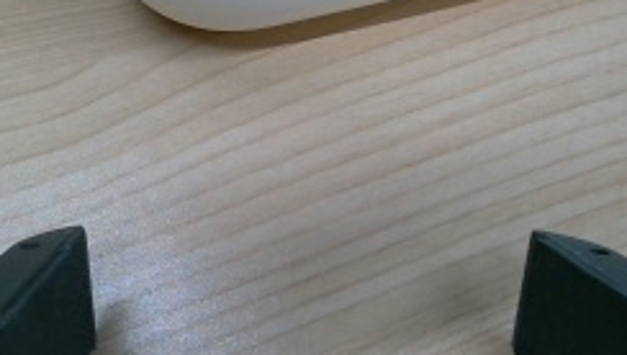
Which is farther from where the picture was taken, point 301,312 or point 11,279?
point 301,312

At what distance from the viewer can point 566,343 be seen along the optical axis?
84 mm

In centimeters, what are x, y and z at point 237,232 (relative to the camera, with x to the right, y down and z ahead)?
(-1.6, 1.1, 11.4)

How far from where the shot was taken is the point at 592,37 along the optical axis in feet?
0.511

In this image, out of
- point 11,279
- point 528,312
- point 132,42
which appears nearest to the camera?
point 11,279

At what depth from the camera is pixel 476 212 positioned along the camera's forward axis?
12.3cm

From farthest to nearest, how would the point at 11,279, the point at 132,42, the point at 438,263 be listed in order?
the point at 132,42
the point at 438,263
the point at 11,279

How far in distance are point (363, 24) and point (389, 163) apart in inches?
1.69

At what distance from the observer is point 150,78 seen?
133 millimetres

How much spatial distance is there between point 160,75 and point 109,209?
0.123 feet

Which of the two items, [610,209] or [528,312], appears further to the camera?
[610,209]

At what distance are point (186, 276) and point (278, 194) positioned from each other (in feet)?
0.087

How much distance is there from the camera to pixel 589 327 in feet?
0.260

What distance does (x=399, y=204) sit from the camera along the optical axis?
122mm

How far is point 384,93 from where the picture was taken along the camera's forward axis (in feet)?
0.453

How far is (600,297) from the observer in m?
0.078

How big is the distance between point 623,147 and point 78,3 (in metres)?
0.138

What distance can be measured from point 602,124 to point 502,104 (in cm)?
2.3

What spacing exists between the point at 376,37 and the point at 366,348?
0.264 ft

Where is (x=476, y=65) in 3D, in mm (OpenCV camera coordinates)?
(40, -27, 146)

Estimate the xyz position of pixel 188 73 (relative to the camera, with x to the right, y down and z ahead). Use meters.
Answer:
(-0.030, -0.025, 0.135)

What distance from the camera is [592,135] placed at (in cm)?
13.8

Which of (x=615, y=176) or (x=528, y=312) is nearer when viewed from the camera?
(x=528, y=312)
